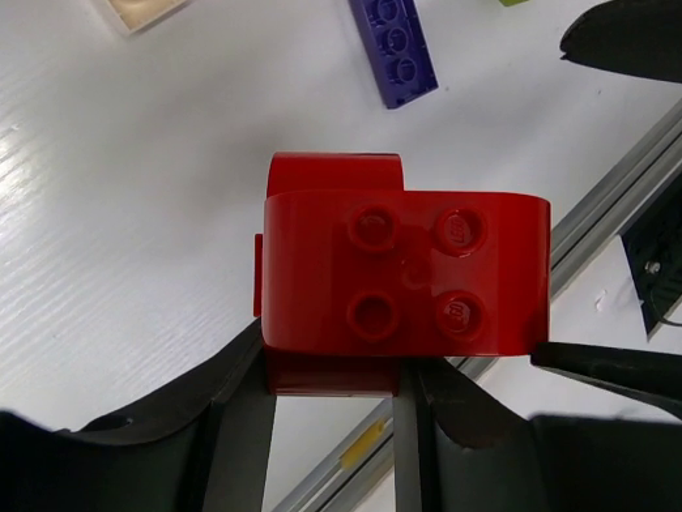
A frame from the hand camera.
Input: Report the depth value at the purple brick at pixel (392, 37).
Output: That's 279 mm.
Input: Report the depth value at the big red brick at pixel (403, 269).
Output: That's 96 mm.
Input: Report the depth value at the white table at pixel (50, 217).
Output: That's 223 mm.
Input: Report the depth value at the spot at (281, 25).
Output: That's 255 mm.
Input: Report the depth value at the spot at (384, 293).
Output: That's 96 mm.
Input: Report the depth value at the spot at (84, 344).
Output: That's 239 mm.
